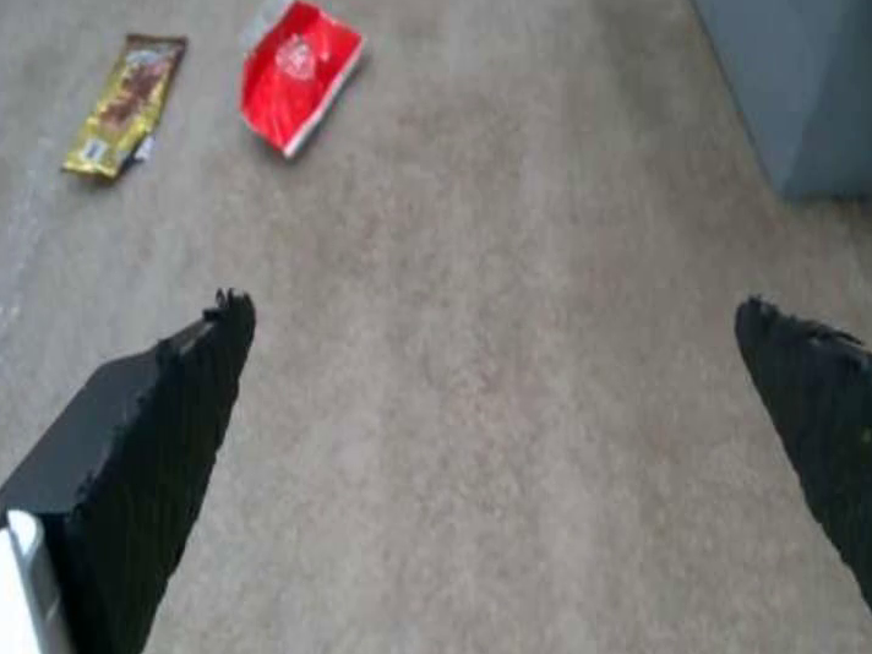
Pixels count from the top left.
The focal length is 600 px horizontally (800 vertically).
1. If you measured the red wrapper seen at (304, 52) with a tape, what would you get along its longest side? Measure in centimetres.
13.8 cm.
